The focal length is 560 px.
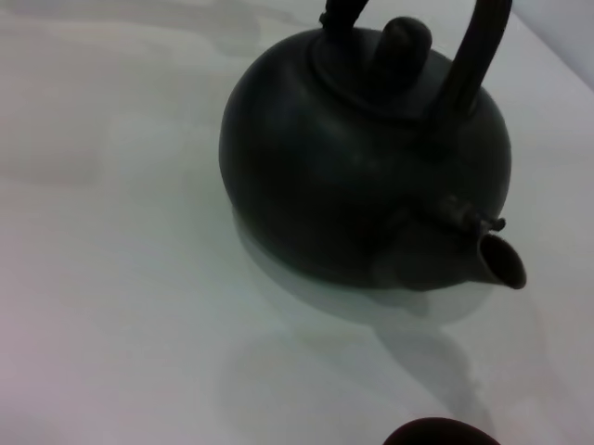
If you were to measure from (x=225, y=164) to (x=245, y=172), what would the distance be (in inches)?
0.73

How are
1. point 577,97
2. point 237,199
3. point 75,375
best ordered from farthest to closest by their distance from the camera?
1. point 577,97
2. point 237,199
3. point 75,375

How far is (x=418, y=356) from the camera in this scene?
0.235m

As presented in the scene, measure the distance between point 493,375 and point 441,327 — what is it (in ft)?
0.093

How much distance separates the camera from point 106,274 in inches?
9.05

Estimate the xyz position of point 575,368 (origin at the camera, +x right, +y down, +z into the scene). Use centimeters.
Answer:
(12.0, 6.4, 24.9)

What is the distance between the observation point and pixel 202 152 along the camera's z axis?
0.981 feet

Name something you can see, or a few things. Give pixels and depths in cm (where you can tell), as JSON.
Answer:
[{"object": "teapot", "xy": [362, 158], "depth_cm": 19.5}, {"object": "teacup", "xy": [441, 432]}, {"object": "handle", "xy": [478, 51], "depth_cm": 17.9}]

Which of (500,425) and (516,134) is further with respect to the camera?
(516,134)

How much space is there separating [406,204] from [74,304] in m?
0.131

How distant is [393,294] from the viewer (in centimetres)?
25.6

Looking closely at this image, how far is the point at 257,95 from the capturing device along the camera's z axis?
0.218 meters

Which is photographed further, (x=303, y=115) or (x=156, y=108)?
(x=156, y=108)

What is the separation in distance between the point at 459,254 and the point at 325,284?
9.1cm

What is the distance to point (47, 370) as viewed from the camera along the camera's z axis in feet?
0.645

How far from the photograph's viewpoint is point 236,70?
36.5 centimetres

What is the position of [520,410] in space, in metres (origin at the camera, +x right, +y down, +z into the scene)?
(0.087, 0.075, 0.228)

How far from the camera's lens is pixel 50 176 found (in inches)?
10.32
